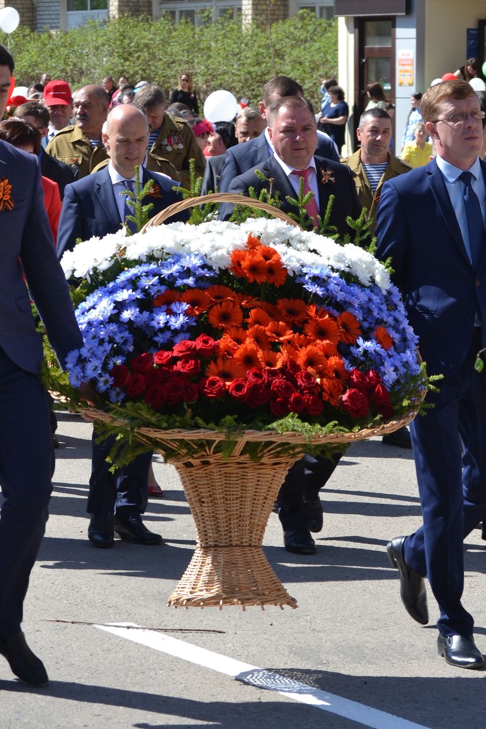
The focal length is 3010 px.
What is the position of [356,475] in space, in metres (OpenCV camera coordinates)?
(0.68, 0.67, 18.19)

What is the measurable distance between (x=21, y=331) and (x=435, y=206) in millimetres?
1892

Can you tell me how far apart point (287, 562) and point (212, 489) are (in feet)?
13.3

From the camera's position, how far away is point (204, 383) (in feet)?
32.5

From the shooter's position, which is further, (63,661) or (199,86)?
(199,86)

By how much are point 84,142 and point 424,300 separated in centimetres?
961

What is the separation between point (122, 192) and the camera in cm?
1453

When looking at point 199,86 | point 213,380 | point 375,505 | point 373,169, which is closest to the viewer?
point 213,380

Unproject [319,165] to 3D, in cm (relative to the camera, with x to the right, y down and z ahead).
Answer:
(39, -101, 1529)

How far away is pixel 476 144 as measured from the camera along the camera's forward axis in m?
11.4

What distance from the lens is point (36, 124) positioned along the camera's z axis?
2036cm

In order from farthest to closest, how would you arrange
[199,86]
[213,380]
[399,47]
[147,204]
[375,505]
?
[199,86] → [399,47] → [375,505] → [147,204] → [213,380]

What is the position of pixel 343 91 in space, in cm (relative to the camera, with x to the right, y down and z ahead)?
(170, -463, 5111)

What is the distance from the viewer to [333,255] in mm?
10760

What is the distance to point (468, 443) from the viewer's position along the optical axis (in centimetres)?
1186

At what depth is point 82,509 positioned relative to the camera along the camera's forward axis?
54.2 ft

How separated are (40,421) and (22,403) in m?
0.13

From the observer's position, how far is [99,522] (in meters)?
14.8

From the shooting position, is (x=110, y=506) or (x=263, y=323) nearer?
(x=263, y=323)

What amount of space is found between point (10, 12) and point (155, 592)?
51.7 m

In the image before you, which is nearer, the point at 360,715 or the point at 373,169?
the point at 360,715

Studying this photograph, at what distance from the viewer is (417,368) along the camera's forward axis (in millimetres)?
10610

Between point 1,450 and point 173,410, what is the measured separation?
2.30 feet
